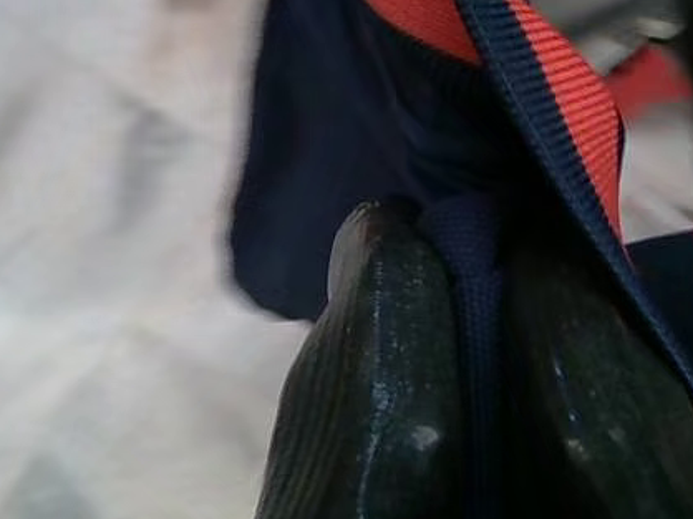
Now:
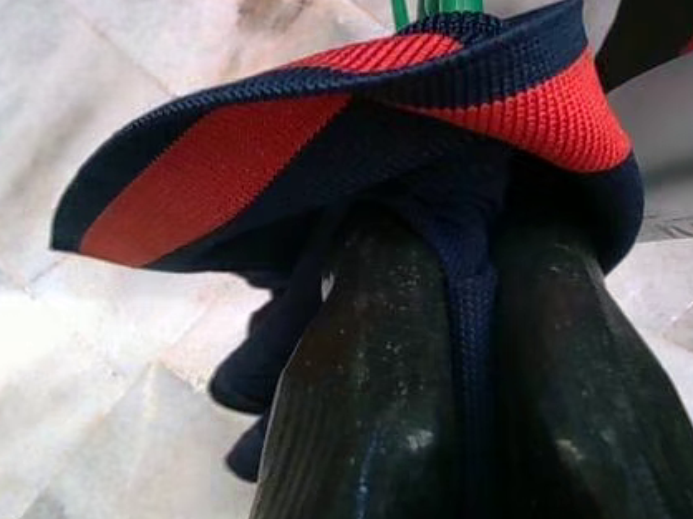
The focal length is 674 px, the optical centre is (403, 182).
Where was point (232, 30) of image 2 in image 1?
[158, 13]
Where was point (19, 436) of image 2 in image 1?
[3, 409]
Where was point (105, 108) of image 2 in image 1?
[44, 98]
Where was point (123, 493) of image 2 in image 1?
[111, 446]
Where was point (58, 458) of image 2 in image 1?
[45, 423]
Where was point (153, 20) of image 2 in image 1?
[80, 11]
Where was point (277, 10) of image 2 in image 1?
out of view
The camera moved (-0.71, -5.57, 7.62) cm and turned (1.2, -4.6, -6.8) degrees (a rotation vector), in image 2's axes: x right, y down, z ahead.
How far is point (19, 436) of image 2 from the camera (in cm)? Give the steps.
Same point in image 1: (3, 409)
Lens distortion: small
With the camera's turn undone = (3, 409) rotated by (-1.2, 4.6, 6.8) degrees = (47, 370)
Parallax in y = 370 - 436 = -66 px
Pixels from centre = 370 - 182 = 188 px
Depth = (focal length · move down - pixels from centre · move ahead) / parallax = (674 · (-5.57) - 188 · 7.62) / (-66) = (-3754.18 - 1432.56) / (-66) = -5186.74 / (-66) = 78.6 cm
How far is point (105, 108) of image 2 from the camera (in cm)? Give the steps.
Same point in image 1: (44, 98)
Lens distortion: small
With the camera's turn undone = (44, 98) rotated by (-1.2, 4.6, 6.8) degrees = (123, 78)
Parallax in y = 78 - 108 = -30 px
Pixels from centre = 78 - 182 = -104 px
Depth = (focal length · move down - pixels from centre · move ahead) / parallax = (674 · (-5.57) - (-104) · 7.62) / (-30) = (-3754.18 - (-792.48)) / (-30) = -2961.7 / (-30) = 98.7 cm
